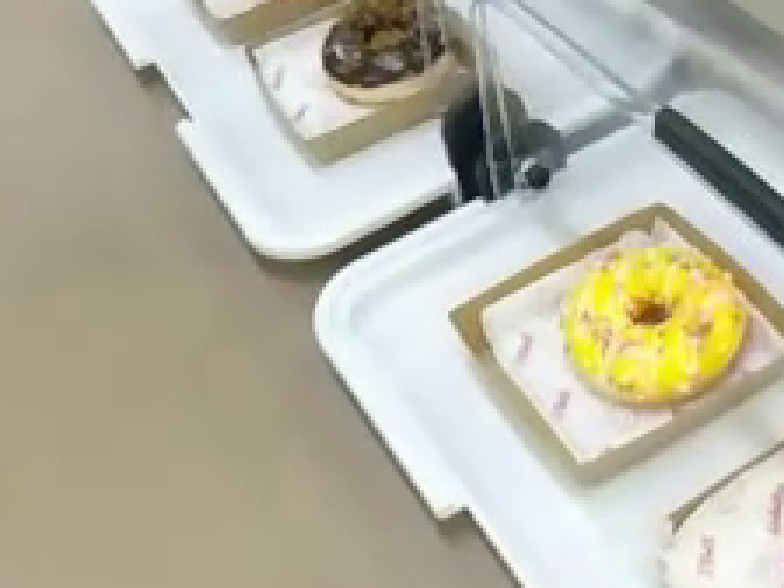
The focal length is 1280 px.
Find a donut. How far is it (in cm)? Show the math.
Position in the image: (659, 316)
Endpoints: (594, 386), (713, 268)
Span in the image = √((713 − 594)² + (386 − 268)²) = 168 px
True span ≈ 9.0 cm
Distance from the camera = focal length × true span / span in the image = 1280 × 9.0 / 168 = 68.6 cm
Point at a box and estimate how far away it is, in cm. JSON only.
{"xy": [659, 428], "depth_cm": 62.3}
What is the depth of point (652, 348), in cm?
63.6
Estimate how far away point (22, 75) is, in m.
1.002
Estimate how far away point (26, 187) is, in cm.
89.9
